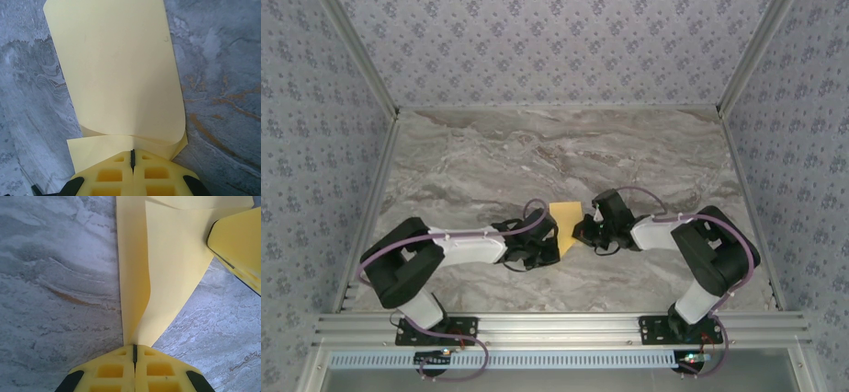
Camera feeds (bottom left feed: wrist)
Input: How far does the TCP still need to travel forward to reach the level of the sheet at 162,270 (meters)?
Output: Approx. 0.013 m.
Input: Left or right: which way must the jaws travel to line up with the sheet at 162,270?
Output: Right!
